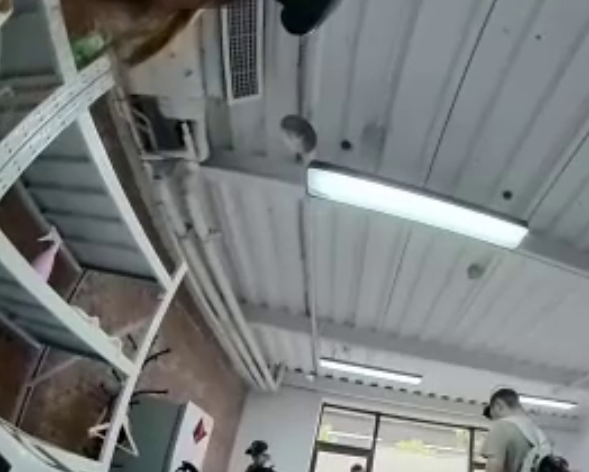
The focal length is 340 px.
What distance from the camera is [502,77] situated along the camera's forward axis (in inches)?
59.51

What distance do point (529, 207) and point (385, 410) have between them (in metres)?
4.409

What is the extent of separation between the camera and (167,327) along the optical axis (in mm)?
3192

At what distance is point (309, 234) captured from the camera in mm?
2778

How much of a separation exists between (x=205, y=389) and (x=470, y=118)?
3853 millimetres

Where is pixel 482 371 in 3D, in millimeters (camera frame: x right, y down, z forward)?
(2073, 1511, 3277)

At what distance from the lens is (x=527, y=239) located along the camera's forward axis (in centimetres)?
192.7

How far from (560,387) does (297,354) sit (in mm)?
3713

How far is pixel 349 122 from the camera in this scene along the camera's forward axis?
6.760 feet

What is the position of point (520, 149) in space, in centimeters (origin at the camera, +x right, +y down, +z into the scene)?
(118.7, -57.3, 169.1)

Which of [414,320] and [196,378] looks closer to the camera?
[414,320]

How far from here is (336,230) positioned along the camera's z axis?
2757 mm

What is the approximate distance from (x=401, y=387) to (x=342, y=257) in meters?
3.249

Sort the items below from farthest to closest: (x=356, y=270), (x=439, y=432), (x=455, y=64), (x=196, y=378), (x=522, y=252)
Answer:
(x=439, y=432), (x=196, y=378), (x=356, y=270), (x=522, y=252), (x=455, y=64)

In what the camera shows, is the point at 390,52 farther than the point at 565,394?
No

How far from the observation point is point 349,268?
3.029 metres

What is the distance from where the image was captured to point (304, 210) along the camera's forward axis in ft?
8.987

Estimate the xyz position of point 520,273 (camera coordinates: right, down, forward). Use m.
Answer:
(1.735, 0.207, 2.304)

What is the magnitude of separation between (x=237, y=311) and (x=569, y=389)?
167.03 inches

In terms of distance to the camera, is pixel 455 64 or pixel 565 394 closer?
pixel 455 64

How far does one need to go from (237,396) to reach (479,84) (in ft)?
16.352

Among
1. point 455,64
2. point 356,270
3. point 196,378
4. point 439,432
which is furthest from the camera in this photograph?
point 439,432

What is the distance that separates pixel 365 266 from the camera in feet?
9.626
